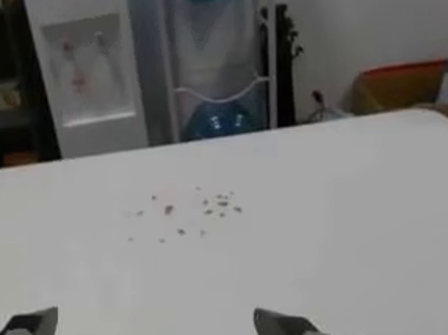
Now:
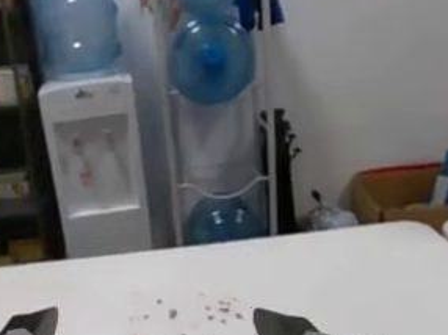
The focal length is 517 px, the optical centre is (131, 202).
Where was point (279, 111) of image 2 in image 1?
[281, 8]
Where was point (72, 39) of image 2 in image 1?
out of view
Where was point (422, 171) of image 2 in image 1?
[428, 69]
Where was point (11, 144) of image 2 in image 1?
out of view
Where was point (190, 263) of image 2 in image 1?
[187, 160]
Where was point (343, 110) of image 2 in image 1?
[349, 4]
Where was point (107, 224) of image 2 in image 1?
[102, 133]
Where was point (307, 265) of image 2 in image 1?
[311, 157]
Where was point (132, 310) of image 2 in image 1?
[127, 208]
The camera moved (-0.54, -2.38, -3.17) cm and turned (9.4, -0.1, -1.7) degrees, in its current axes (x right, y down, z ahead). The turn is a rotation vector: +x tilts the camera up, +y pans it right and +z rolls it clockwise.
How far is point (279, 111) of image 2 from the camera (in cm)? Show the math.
In image 1: (281, 8)
Lens distortion: small
Corrected for the turn = (281, 8) rotated by (-9.4, 0.1, 1.7) degrees = (279, 104)
Parallax in y = 104 − 111 = -7 px, too small to triangulate
Depth by eye ≈ 192.1 cm
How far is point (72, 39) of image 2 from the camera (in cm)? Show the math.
In image 1: out of view, so can't triangulate
Depth by eye ≈ 163.4 cm
